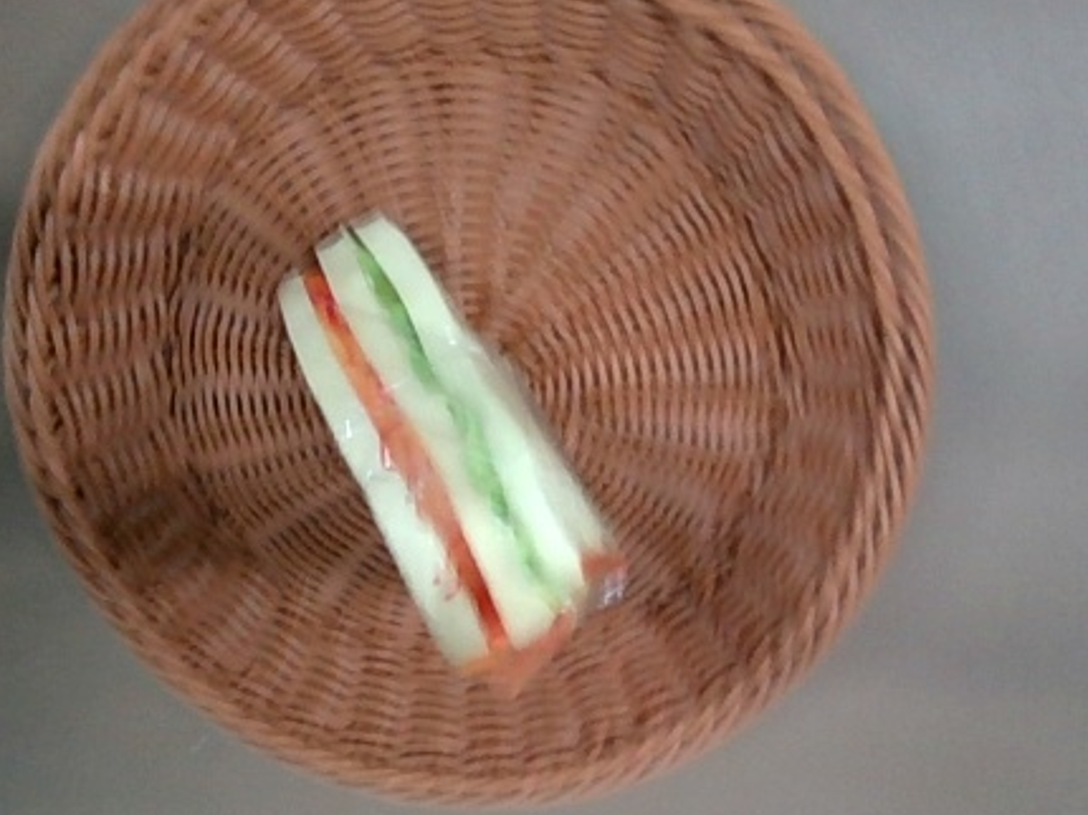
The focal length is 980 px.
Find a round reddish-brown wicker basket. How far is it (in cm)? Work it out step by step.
Position in the image: (724, 203)
Endpoints: (6, 350), (932, 350)
Size in pixels = 932 - 6 = 926 px
Real size: about 28.5 cm
Distance = focal length * real size / size in pixels = 980 * 28.5 / 926 = 30.2 cm
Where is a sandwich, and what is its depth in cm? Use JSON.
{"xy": [449, 477], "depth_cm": 27.0}
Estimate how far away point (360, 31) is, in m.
0.298
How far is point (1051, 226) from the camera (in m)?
0.331
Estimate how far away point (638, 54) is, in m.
0.294
